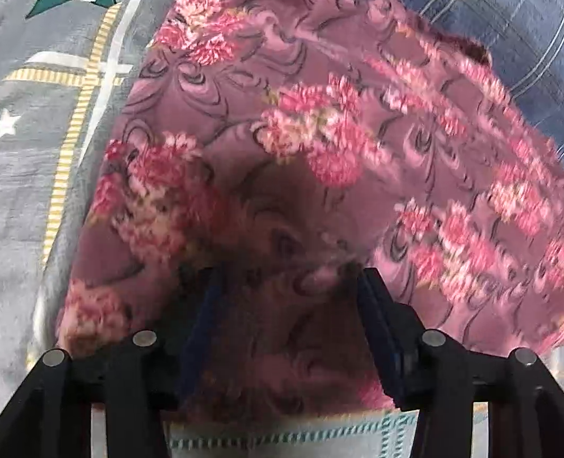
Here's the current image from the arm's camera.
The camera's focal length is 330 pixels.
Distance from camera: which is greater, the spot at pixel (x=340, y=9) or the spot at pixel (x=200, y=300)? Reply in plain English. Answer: Depth comparison of the spot at pixel (x=340, y=9) and the spot at pixel (x=200, y=300): the farther is the spot at pixel (x=340, y=9).
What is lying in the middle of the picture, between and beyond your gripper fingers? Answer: It is a piece of mauve fabric with a pink flower print.
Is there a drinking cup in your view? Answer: No, there isn't one.
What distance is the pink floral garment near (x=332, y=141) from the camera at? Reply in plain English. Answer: The distance from the camera to the pink floral garment near (x=332, y=141) is 0.138 metres.
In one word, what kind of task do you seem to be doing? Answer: Folding
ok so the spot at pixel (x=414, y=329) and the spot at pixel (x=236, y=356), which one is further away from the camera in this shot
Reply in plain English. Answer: Of the spot at pixel (x=414, y=329) and the spot at pixel (x=236, y=356), the more remote from the camera is the spot at pixel (x=236, y=356).
